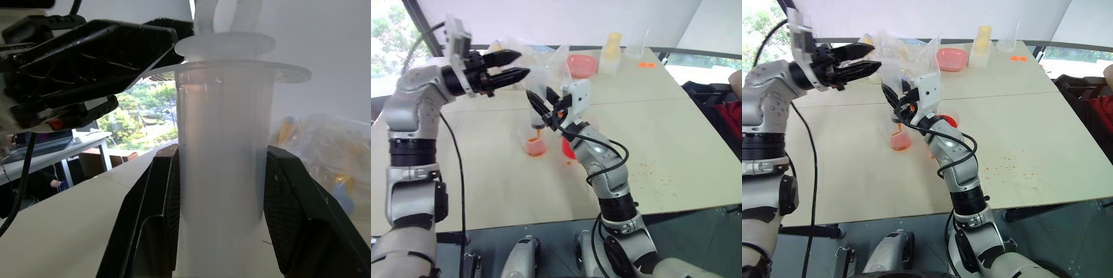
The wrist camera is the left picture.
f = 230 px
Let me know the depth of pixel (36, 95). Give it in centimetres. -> Around 10.7 centimetres.
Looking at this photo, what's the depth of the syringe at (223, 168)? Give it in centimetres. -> Around 7.9 centimetres.
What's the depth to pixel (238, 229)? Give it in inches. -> Around 3.3 inches.
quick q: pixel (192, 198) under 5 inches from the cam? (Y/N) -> Y.
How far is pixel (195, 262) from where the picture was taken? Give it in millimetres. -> Around 93 millimetres.
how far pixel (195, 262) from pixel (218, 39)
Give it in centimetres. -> Around 8.5 centimetres.
